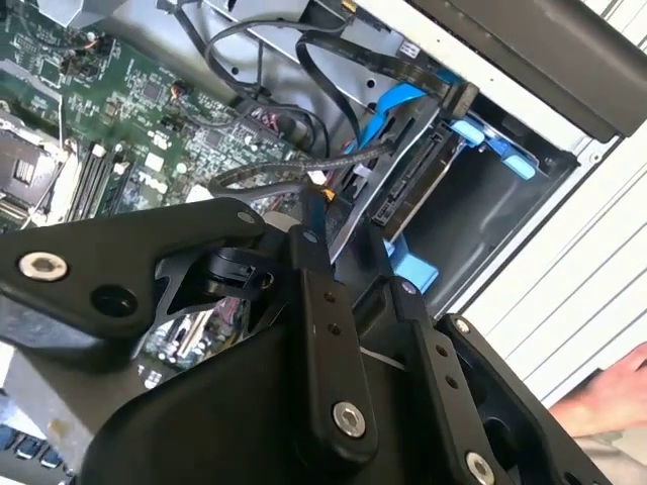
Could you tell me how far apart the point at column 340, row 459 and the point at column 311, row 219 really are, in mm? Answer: About 80 mm, straight-line.
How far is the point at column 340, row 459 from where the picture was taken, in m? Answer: Estimated at 0.060 m.
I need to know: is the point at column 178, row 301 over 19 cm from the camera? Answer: no
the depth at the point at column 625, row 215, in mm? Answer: Maybe 361 mm.
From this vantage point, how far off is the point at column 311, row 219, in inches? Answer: Maybe 5.1 in.
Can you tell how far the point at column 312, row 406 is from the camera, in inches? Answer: The depth is 2.6 in.
